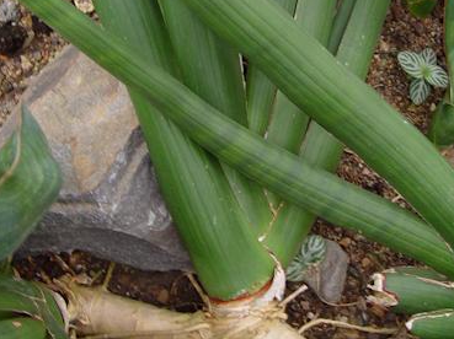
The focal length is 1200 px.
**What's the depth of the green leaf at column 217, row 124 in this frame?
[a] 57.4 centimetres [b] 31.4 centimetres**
[a]

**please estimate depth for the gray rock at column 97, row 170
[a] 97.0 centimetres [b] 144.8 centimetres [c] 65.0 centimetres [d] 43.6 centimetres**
[c]

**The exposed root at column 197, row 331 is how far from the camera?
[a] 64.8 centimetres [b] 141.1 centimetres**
[a]

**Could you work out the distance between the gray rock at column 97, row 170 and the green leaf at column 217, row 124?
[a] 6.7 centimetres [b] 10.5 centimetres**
[b]

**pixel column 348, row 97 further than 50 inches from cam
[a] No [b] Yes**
[a]

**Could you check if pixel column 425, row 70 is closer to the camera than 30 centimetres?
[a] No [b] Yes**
[a]

